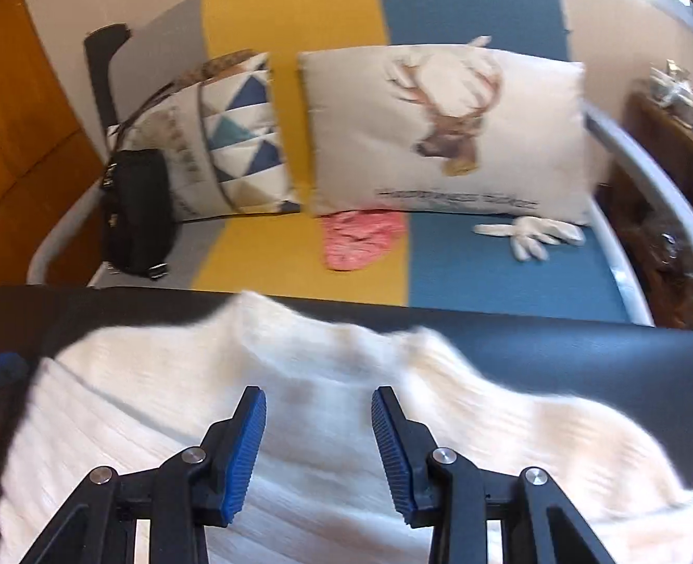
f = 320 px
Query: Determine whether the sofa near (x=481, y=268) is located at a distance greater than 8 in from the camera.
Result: Yes
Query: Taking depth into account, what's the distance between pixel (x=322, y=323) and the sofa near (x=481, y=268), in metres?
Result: 0.340 m
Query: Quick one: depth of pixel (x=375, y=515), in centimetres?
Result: 10.3 cm
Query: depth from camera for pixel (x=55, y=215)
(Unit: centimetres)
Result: 83.6 cm
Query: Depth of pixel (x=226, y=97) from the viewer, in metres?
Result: 0.471 m
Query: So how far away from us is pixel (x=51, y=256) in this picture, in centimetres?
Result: 50.1 cm
